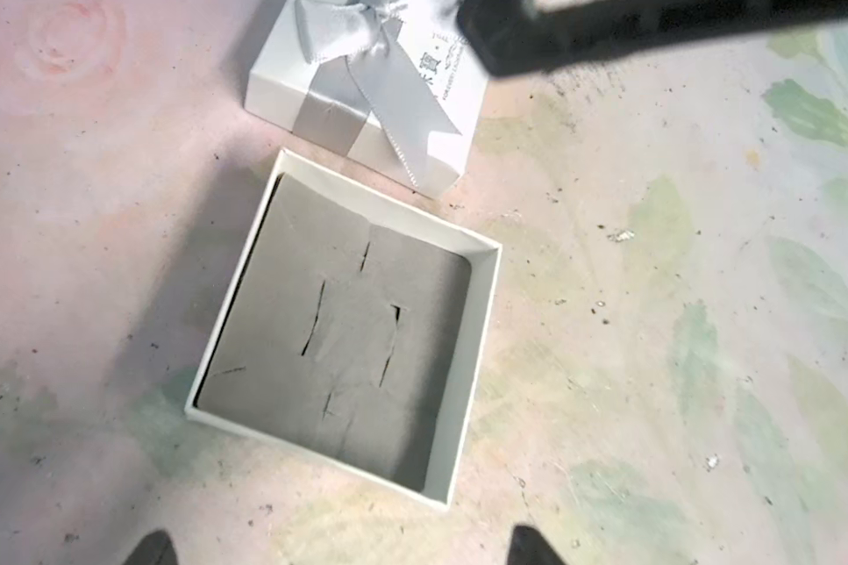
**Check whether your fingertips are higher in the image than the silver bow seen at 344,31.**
no

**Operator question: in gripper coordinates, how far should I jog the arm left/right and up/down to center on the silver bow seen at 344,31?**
0.1 cm to the right, 4.8 cm up

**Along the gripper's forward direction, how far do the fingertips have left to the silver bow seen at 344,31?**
approx. 13.2 cm

